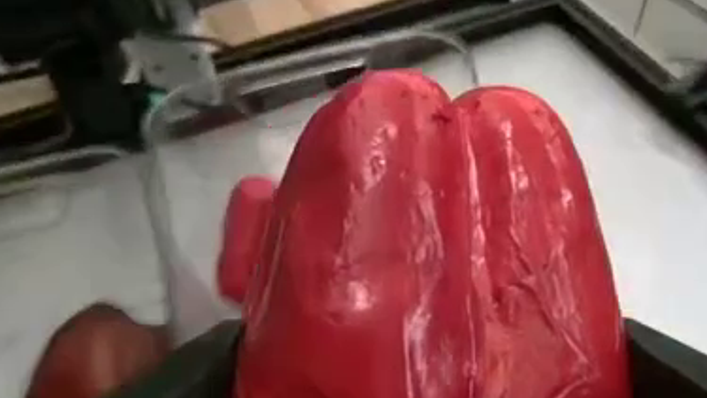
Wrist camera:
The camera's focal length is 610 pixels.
[request] Give the straight-line distance between the red bell pepper at (428,308) and the tool tip. I need it in cm.
[reply] 2.7 centimetres.
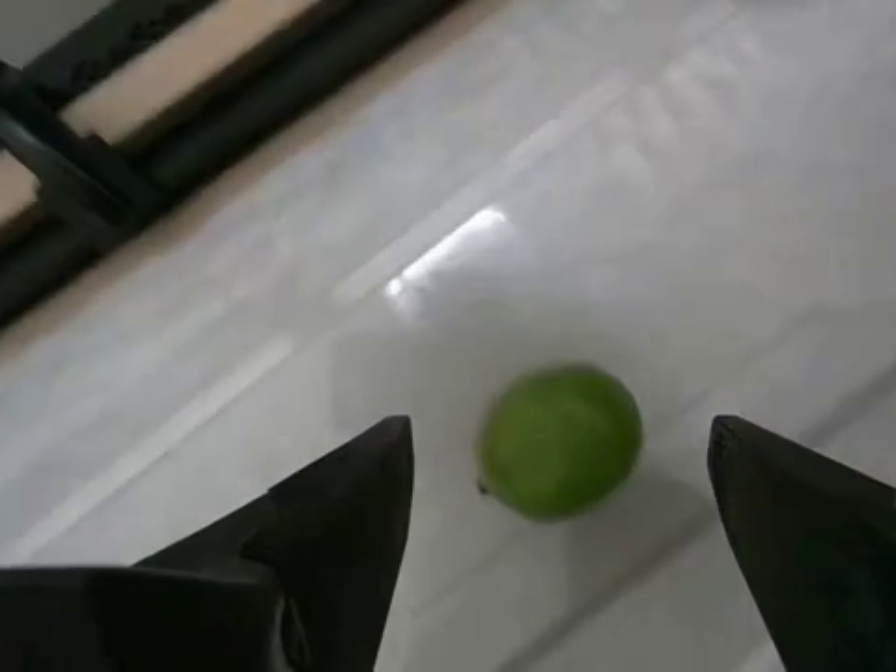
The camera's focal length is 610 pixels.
[request] Give the straight-line distance between the lime at (559,443) and the tool tip. I need it in cm.
[reply] 7.0 centimetres.
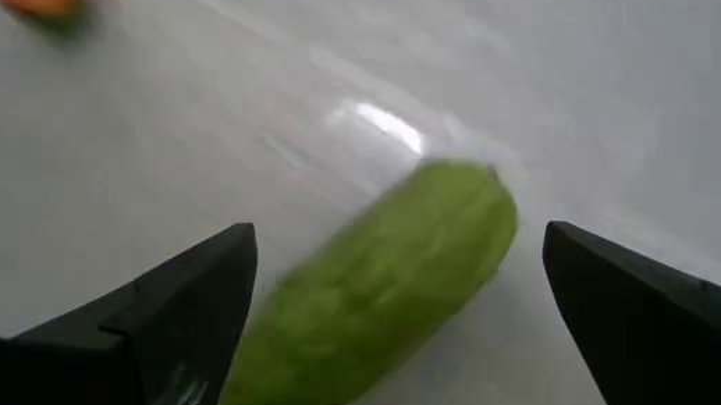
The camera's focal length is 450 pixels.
[request] Give the straight-line distance between the long green vegetable at (382,277) and the tool tip. I need it in cm.
[reply] 3.0 centimetres.
